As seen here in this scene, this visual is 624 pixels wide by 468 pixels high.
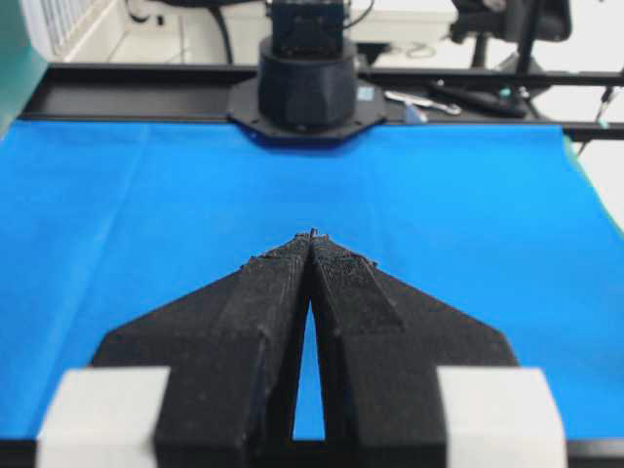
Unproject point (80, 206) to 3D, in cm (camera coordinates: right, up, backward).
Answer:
(-22.9, 2.5, -64.2)

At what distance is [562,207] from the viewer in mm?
649

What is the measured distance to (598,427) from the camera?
41.6cm

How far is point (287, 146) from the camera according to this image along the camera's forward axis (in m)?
0.754

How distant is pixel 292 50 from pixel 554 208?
35.4 centimetres

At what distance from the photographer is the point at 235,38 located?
1415 millimetres

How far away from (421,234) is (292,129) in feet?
0.785

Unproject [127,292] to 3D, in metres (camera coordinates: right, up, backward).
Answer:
(-0.149, -0.054, -0.531)

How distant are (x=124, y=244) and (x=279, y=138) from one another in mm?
249

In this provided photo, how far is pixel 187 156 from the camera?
734 millimetres

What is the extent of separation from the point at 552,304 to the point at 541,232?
11.0 centimetres

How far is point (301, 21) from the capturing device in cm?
73.4

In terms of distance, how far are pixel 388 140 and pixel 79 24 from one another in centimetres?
218.7

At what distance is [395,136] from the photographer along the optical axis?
2.541 feet

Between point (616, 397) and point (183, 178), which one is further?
point (183, 178)

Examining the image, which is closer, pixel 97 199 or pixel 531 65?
pixel 97 199

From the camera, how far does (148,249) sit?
582 mm

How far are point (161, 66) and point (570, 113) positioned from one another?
60.2 cm

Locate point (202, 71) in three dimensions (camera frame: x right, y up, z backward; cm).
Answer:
(-14.9, 23.8, -93.3)

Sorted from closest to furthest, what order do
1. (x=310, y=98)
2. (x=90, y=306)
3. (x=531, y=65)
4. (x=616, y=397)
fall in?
(x=616, y=397) → (x=90, y=306) → (x=310, y=98) → (x=531, y=65)

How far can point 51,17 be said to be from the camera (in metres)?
2.302

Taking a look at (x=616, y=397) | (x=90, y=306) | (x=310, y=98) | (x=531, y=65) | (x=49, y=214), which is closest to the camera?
(x=616, y=397)
